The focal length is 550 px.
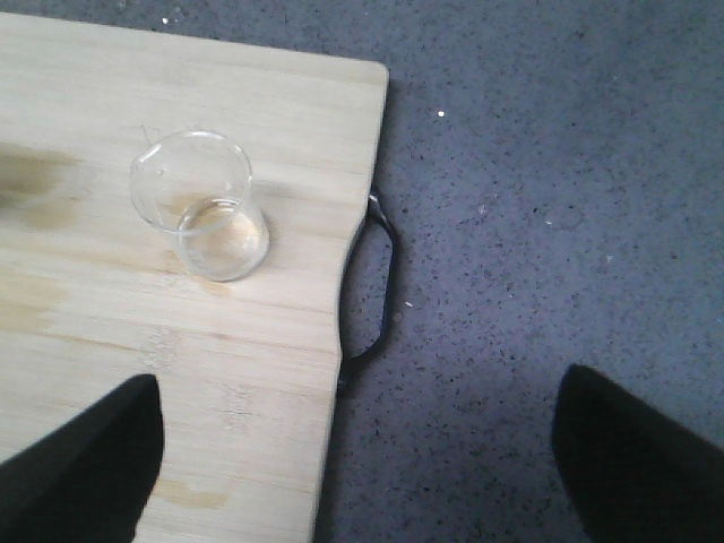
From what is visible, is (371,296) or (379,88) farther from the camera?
(379,88)

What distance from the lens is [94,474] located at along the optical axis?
0.079 meters

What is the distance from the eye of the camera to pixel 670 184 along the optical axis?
324 mm

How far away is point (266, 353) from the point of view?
260 mm

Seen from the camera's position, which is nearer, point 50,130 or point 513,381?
point 513,381

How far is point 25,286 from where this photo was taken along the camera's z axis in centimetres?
27.3

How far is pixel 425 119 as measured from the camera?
339 mm

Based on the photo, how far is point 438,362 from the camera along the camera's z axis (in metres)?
0.279

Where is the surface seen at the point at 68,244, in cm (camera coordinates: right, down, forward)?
(-15.0, -0.7, 28.2)

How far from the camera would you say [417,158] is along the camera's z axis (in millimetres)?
328

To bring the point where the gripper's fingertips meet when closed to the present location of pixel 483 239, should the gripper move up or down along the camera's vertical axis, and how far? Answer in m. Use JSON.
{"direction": "up", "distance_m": 0.043}

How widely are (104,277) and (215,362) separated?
7.3 cm

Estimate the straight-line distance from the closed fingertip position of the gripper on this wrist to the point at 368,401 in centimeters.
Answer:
15.8

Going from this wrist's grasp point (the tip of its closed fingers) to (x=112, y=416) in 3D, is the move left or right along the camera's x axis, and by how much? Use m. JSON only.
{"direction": "left", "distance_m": 0.042}

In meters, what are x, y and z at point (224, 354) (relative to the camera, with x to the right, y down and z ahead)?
(-0.066, 0.044, 0.260)

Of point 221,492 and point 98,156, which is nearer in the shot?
point 221,492

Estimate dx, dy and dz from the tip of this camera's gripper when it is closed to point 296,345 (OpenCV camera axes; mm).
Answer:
(-33, 9, 145)

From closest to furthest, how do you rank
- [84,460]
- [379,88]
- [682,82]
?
[84,460] < [379,88] < [682,82]

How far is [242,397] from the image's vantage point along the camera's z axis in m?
0.252

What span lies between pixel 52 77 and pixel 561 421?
338 mm

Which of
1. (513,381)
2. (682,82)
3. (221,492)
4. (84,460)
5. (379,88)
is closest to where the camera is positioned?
(84,460)

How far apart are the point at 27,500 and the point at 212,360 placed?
7.55 inches

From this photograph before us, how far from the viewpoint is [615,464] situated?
3.31 inches

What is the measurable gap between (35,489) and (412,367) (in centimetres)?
21.7

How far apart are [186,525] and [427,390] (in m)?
0.121

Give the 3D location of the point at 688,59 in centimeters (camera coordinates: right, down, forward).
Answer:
(20.9, -13.0, 36.2)

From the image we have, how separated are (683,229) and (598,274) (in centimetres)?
5.9
